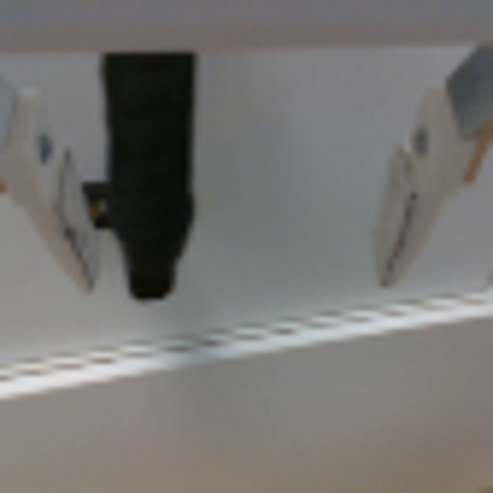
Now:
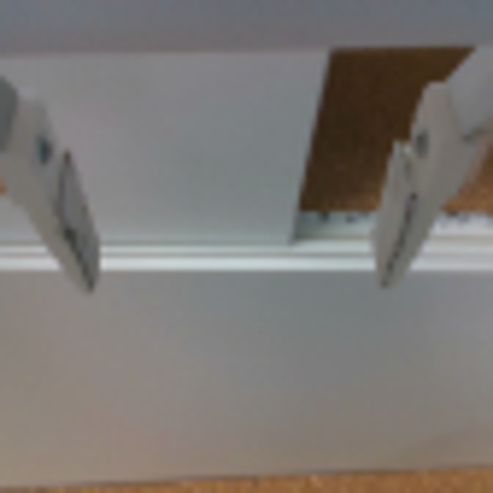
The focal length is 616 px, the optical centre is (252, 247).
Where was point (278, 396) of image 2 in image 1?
[459, 432]
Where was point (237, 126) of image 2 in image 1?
[477, 192]
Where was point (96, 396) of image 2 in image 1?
[304, 463]
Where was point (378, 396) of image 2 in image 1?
out of view
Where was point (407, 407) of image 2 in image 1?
out of view
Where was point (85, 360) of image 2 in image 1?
[304, 431]
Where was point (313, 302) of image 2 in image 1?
out of view
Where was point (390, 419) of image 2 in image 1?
out of view
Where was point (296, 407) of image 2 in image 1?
[471, 440]
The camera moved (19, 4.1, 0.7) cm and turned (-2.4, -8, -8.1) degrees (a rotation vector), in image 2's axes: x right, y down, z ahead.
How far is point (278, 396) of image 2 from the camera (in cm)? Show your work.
In image 1: (459, 432)
Lens distortion: small
Corrected for the turn = (459, 432) rotated by (2.4, 8, 8.1) degrees = (528, 448)
Parallax in x = 528 - 278 = 250 px
Pixels from centre = 528 - 252 = 276 px
Depth = (focal length · move right - pixels from centre · move ahead) / parallax = (616 · 19 - 276 · 0.7) / 250 = (11704 - 193.2) / 250 = 11510.8 / 250 = 46.0 cm
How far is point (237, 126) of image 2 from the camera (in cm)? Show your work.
In image 1: (477, 192)
Lens distortion: small
Corrected for the turn = (477, 192) rotated by (2.4, 8, 8.1) degrees = (589, 202)
Parallax in x = 589 - 237 = 352 px
Pixels from centre = 589 - 252 = 337 px
Depth = (focal length · move right - pixels from centre · move ahead) / parallax = (616 · 19 - 337 · 0.7) / 352 = (11704 - 235.9) / 352 = 11468.1 / 352 = 32.6 cm
